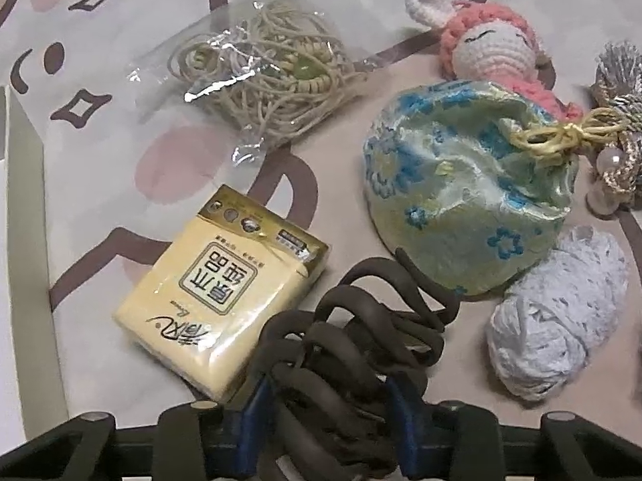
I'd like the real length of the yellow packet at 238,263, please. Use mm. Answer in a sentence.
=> The estimated length of the yellow packet at 238,263 is 71 mm.
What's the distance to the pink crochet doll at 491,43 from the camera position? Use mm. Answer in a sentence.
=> In this image, the depth of the pink crochet doll at 491,43 is roughly 228 mm.
